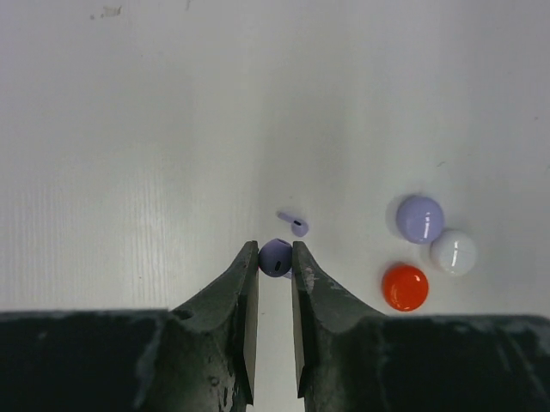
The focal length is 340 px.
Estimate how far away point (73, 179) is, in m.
0.301
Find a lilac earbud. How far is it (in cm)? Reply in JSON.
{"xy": [301, 227], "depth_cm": 33.3}
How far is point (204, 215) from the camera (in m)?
0.323
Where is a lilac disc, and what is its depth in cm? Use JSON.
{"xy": [421, 221], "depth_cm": 34.0}
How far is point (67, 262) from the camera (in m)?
0.307
